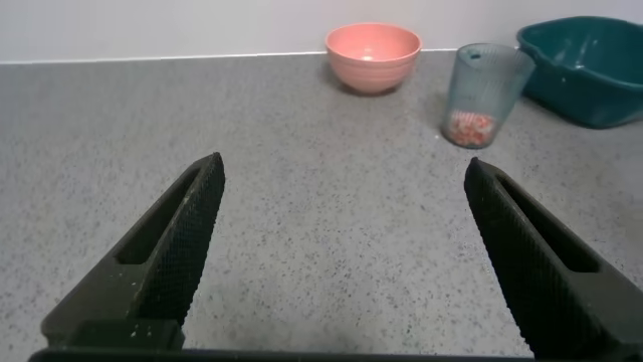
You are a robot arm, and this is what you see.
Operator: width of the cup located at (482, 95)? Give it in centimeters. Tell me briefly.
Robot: It's about 7.4 cm across.
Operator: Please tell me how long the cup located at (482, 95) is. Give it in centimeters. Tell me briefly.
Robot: Roughly 12.7 cm.
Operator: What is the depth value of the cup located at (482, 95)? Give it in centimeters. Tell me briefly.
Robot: Depth: 36.6 cm.
